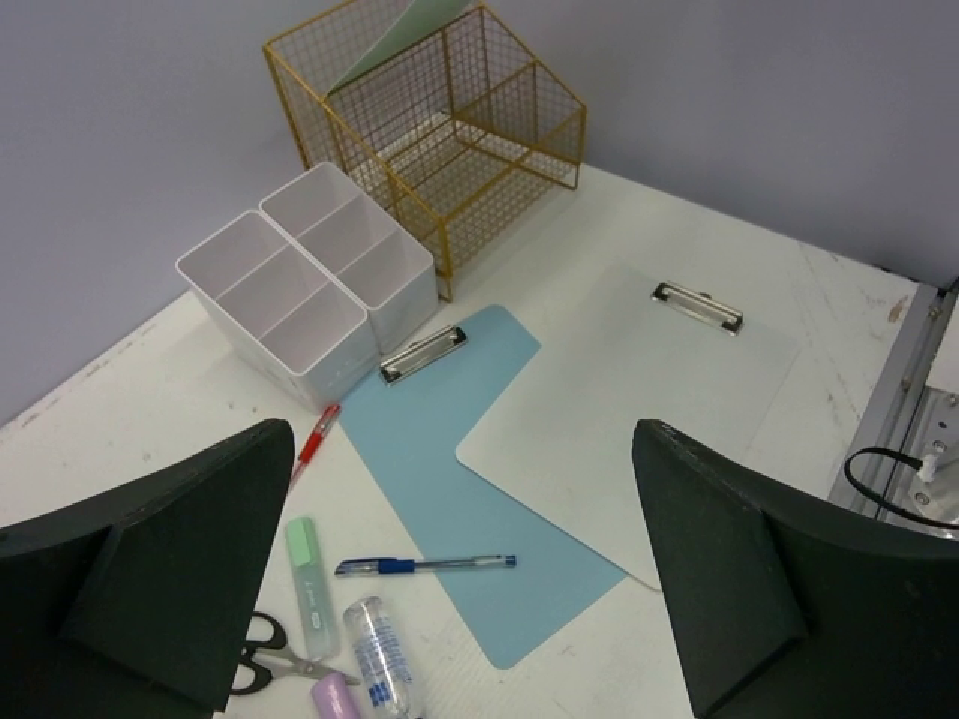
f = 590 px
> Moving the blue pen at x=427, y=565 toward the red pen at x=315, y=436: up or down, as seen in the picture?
Up
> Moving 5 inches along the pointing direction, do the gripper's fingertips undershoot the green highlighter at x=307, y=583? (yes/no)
No
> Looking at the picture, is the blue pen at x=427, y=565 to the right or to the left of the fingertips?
Left
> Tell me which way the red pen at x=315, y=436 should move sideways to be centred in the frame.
Right
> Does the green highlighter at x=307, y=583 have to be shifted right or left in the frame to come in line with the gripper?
Right
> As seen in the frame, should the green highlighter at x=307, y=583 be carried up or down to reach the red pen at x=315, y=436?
Up
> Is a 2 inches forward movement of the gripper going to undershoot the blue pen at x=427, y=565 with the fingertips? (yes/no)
Yes
